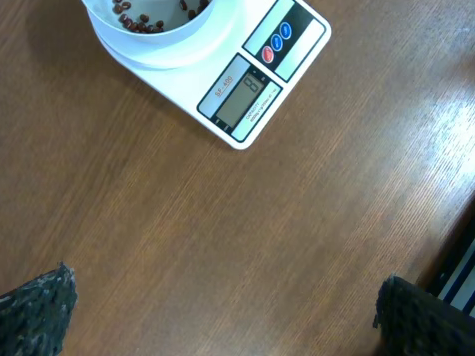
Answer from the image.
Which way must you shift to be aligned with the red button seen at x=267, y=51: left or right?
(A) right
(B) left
(A) right
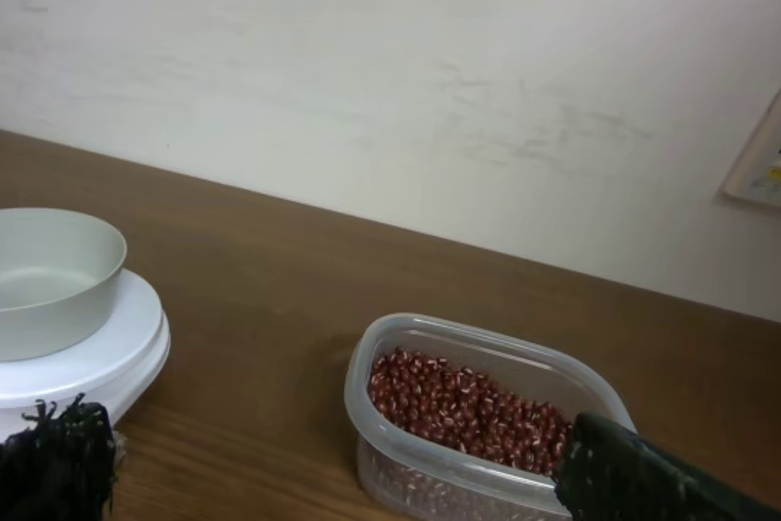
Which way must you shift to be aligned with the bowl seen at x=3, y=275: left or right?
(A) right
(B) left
(B) left
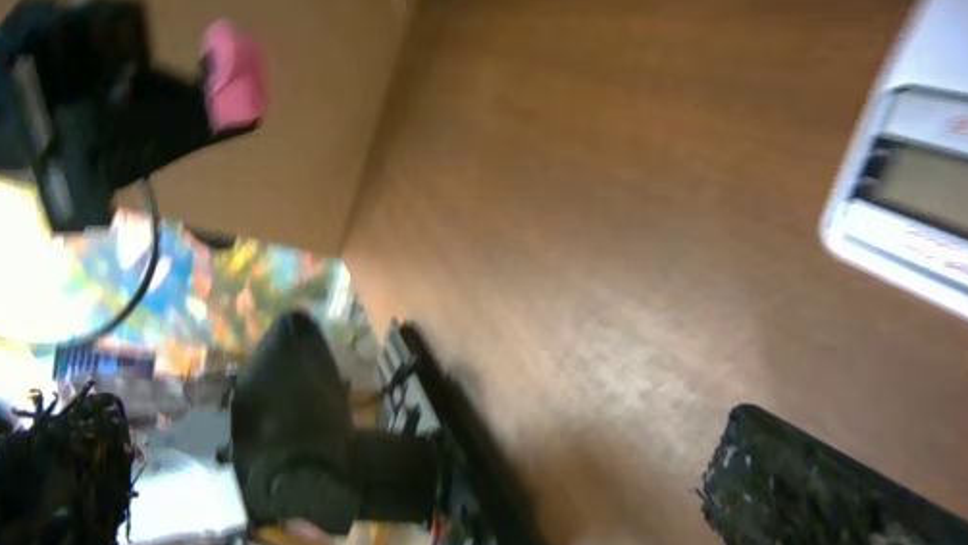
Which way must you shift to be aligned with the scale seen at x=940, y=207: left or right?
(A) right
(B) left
(A) right
